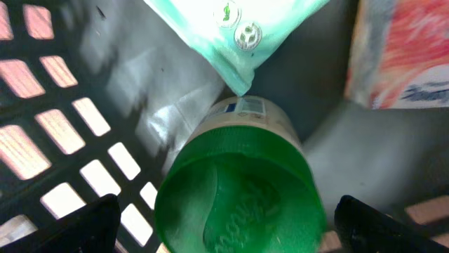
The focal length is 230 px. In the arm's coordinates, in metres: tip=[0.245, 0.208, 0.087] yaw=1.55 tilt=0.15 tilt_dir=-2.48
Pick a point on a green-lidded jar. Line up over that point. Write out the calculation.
Green-lidded jar: at (239, 202)
Going straight down, the gripper lands at: (223, 207)
Gap right in the image ≈ 0.007 m
Gap up in the image ≈ 0.010 m
Image right, in the arm's axes = (cos(yaw), sin(yaw)) = (cos(1.55), sin(1.55)) = (0.021, 1.000)
Image up, in the arm's axes = (-sin(yaw), cos(yaw)) = (-1.000, 0.021)
Move = gap right * image right + gap up * image up = 0.007 * (0.021, 1.000) + 0.010 * (-1.000, 0.021) = (-0.010, 0.007) m
Target = tip + move = (0.245, 0.208) + (-0.010, 0.007) = (0.235, 0.215) m
Distance to move = sqrt((-0.010)^2 + 0.007^2) = 0.012 m
Lined up to begin with (within 0.02 m)? 0.012 < 0.02, so yes
